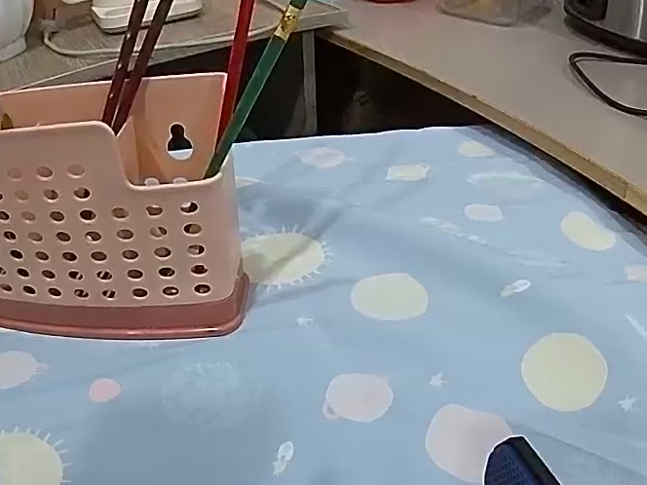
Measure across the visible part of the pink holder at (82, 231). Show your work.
Real size ≈ 16.0 cm
Opposite edges: (70, 85), (94, 337)
Size in the image = √((94 - 70)² + (337 - 85)²) = 253 px
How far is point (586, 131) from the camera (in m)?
0.48
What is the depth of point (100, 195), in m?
0.32
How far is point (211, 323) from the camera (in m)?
0.37
